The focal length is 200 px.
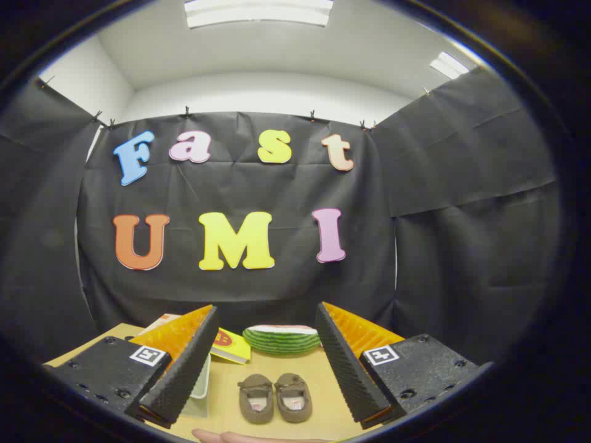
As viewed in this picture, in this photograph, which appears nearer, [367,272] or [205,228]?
[205,228]

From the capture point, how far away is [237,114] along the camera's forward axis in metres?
0.987

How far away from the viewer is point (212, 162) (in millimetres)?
901

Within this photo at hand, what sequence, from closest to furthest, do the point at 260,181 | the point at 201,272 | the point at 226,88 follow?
the point at 201,272 → the point at 260,181 → the point at 226,88

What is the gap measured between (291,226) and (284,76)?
57.35 inches

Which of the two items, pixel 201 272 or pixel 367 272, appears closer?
pixel 201 272

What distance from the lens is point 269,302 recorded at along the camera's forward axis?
0.836m

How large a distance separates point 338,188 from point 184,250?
0.845m

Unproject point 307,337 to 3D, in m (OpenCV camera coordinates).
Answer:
(0.057, 0.450, 0.565)

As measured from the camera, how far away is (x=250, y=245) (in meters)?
0.873

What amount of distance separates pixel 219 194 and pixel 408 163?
1.003 m

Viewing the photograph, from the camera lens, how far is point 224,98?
3.470 feet

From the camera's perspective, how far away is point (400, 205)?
981mm

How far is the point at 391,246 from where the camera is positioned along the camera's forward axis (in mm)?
1000

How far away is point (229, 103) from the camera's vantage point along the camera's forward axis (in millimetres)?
1055

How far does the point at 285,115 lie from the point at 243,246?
35.96 inches

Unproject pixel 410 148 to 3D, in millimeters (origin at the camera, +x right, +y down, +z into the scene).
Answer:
(646, -447, 871)

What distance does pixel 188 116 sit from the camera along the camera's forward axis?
0.911m

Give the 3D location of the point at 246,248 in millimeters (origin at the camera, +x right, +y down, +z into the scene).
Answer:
(-217, 141, 863)

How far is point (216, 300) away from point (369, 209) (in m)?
0.925

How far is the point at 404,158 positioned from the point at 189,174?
1.143 metres

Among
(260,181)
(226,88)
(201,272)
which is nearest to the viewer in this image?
(201,272)

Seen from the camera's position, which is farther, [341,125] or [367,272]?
[341,125]
